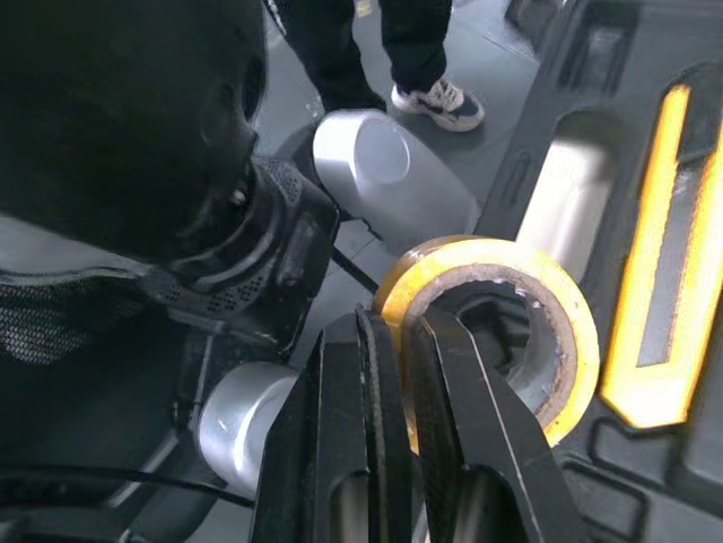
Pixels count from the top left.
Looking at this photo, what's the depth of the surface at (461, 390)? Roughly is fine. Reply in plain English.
The distance between the lens and the surface at (461, 390) is 3 in.
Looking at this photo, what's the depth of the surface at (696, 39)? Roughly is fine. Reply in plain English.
The distance between the lens and the surface at (696, 39) is 8 in.
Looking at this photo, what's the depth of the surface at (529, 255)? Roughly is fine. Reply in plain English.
The distance between the lens and the surface at (529, 255) is 4 in.
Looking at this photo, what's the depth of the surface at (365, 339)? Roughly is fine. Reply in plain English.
The distance between the lens and the surface at (365, 339) is 3 in.
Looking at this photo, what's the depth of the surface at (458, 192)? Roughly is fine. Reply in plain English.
The distance between the lens and the surface at (458, 192) is 17 in.
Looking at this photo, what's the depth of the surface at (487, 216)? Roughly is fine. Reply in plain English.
The distance between the lens and the surface at (487, 216) is 7 in.
